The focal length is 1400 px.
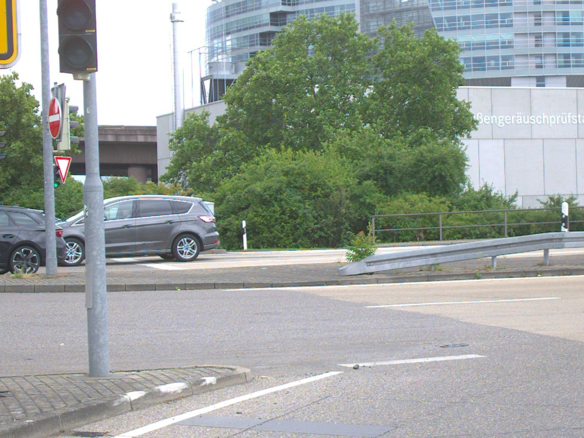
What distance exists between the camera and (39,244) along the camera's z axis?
2819cm

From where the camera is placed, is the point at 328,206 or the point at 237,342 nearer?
the point at 237,342

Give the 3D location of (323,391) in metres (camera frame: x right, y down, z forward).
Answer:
(0.25, 1.38, 11.26)

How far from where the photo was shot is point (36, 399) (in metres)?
9.88

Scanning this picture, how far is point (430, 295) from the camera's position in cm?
2171

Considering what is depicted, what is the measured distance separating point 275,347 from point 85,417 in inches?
227

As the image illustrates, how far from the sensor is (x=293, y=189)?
168ft

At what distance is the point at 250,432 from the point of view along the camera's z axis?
9.16 metres

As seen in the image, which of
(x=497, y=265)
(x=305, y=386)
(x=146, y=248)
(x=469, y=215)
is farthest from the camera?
(x=469, y=215)

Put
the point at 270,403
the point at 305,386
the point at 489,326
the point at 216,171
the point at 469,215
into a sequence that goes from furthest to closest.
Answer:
the point at 216,171 > the point at 469,215 > the point at 489,326 > the point at 305,386 > the point at 270,403

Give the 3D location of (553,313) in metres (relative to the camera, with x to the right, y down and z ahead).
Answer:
(3.44, 1.23, 18.40)

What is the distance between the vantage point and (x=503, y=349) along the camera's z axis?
1428 centimetres

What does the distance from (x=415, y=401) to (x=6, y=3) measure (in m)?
4.24

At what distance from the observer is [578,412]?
10020mm

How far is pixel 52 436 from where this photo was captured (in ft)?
28.2

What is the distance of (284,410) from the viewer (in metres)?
10.1

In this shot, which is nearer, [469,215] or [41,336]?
[41,336]

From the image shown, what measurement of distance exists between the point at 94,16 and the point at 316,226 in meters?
40.3

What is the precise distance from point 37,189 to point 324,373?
149 ft

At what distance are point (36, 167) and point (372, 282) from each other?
116 feet

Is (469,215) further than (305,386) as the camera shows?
Yes

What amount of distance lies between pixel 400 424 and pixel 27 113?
4859 centimetres

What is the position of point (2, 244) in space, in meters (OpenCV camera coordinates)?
(-5.77, 0.50, 27.83)
